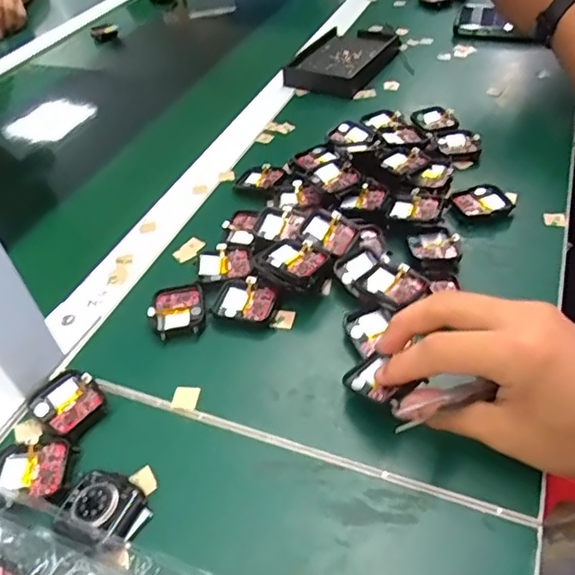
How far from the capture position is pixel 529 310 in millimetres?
280

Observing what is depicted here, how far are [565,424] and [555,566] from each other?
800 mm

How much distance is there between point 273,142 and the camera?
573 millimetres

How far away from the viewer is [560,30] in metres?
0.51

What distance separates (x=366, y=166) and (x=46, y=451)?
12.83 inches

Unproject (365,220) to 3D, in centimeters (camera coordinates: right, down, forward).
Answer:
(6.2, -5.4, 44.2)

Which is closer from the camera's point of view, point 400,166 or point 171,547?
point 171,547

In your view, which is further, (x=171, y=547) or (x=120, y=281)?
(x=120, y=281)

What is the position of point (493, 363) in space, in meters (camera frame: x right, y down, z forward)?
(0.097, 0.036, 0.263)

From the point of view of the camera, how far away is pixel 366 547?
0.902 feet

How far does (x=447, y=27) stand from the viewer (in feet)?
2.42

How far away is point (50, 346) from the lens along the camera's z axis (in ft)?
1.18

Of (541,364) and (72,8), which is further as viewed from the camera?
(72,8)

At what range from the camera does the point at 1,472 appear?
31.4cm

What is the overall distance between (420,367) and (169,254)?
24.4 centimetres

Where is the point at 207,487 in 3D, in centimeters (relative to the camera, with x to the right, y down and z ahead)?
(-4.4, 10.9, 30.4)

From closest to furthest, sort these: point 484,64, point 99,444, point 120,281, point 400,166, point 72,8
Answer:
1. point 99,444
2. point 120,281
3. point 400,166
4. point 484,64
5. point 72,8

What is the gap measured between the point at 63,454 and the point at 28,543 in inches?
2.30

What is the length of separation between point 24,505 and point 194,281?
18.6 centimetres

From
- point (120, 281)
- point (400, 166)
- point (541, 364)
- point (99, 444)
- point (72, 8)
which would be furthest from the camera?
point (72, 8)

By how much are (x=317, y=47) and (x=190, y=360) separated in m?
0.52

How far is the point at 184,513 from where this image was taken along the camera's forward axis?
29.4cm

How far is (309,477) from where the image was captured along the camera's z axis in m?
0.30
